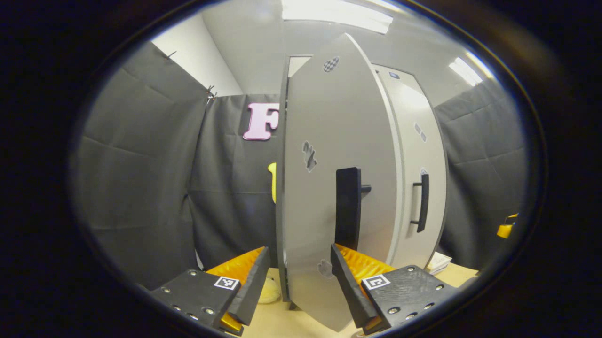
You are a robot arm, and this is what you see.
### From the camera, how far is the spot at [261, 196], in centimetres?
84.7

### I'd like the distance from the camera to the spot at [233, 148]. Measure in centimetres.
89.3

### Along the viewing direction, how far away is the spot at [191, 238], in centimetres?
65.4

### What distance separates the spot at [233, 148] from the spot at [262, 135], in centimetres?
21.1

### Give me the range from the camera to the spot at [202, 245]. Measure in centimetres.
70.8

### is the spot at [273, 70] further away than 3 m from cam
No

